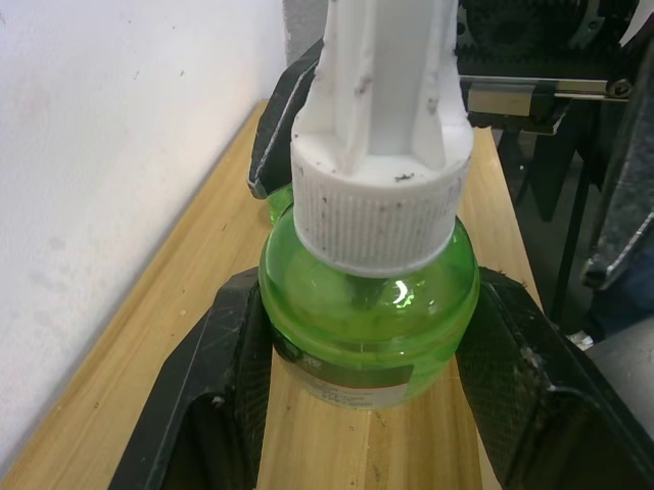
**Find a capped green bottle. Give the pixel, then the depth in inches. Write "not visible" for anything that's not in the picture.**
(368, 307), 2.4 inches

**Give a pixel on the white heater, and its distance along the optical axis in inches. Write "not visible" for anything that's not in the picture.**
not visible

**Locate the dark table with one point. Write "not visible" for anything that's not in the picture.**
not visible

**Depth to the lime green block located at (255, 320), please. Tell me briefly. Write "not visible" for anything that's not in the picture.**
not visible

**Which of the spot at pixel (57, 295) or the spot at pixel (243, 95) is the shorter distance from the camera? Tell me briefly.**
It's the spot at pixel (57, 295).

